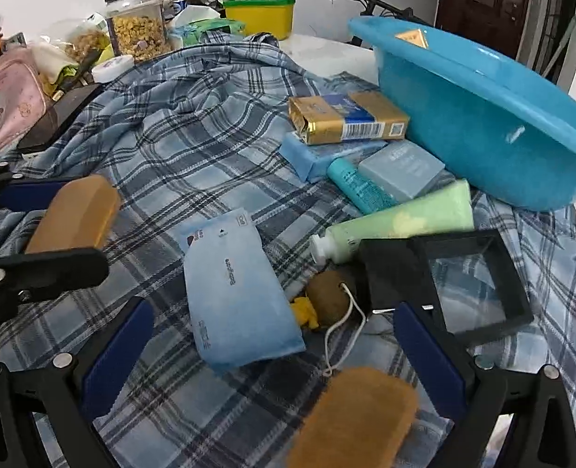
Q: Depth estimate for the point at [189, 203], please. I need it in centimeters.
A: 19.1 cm.
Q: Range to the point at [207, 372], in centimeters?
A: 12.4 cm.
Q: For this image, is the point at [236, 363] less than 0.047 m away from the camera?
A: No.
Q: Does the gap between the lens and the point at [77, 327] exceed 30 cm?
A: No.
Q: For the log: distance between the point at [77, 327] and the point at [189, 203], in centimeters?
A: 11.4 cm.
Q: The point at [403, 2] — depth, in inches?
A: 66.0 in.
